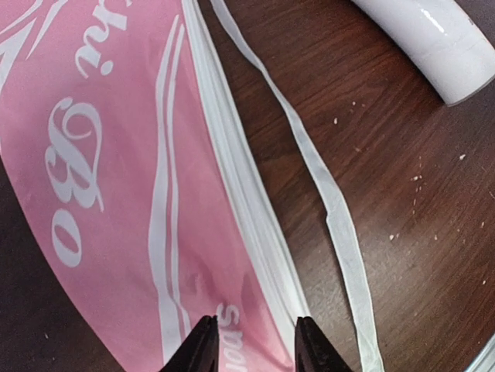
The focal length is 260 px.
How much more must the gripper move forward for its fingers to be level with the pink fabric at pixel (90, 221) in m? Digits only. 0.048
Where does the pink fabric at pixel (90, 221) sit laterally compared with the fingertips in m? 0.096 to the left
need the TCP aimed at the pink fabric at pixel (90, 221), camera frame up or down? up
